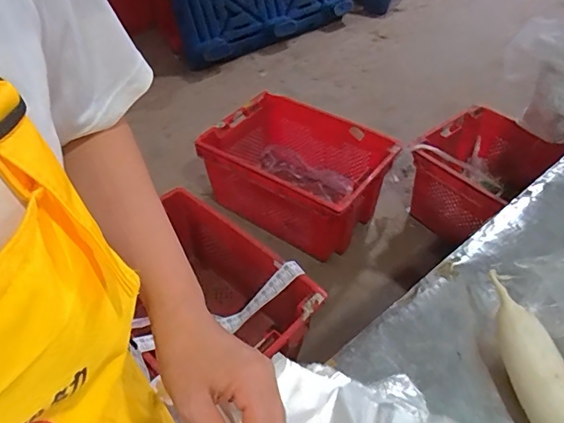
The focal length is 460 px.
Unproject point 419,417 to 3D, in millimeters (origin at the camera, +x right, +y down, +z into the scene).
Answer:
(135, 203, 450)

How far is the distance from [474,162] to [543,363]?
1595 millimetres

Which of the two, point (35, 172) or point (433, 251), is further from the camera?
point (433, 251)

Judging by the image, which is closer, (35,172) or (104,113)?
(35,172)

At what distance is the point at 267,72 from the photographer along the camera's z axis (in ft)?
9.04

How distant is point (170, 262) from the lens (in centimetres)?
37.6

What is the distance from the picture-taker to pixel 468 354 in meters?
0.56

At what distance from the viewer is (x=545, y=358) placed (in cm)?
49.3

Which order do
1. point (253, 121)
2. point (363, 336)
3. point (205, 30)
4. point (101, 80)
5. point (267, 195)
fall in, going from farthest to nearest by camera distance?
point (205, 30) > point (253, 121) > point (267, 195) > point (363, 336) > point (101, 80)

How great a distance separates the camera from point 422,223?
1879 millimetres

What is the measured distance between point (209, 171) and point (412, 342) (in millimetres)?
1418

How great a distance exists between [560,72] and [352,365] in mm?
1324

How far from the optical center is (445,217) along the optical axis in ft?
5.71

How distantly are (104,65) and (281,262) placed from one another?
3.272 ft

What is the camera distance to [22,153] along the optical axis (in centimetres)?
20.1

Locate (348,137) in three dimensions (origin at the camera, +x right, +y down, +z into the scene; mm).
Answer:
(265, -294, 1809)

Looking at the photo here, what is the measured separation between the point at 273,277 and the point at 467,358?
2.598ft

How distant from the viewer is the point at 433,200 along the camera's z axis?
1755mm

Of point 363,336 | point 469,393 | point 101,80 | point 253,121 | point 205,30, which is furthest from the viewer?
point 205,30

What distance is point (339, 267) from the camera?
177.6 centimetres

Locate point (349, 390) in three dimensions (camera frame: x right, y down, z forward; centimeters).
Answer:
(7.1, 18.9, 48.1)

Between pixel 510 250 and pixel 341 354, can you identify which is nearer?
pixel 341 354

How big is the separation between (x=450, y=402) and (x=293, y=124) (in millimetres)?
1589
